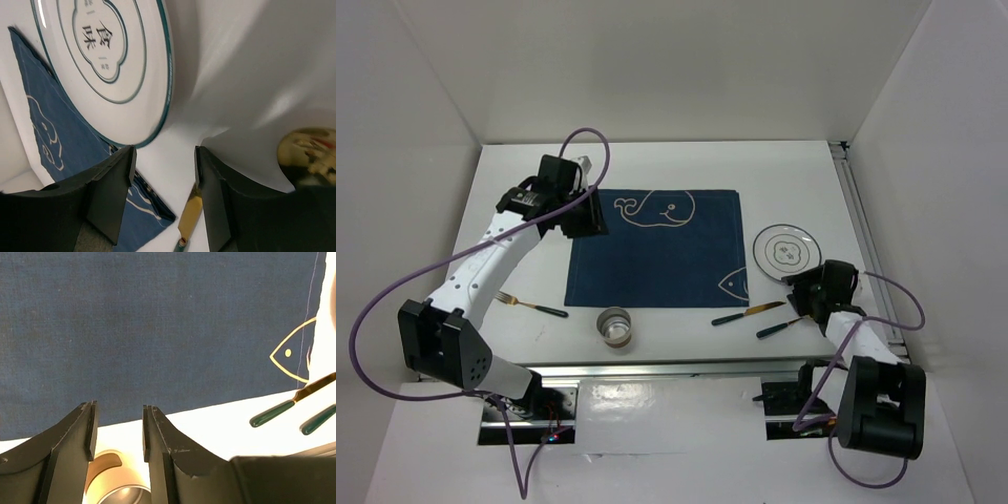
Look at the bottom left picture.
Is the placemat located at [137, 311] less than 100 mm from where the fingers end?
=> No
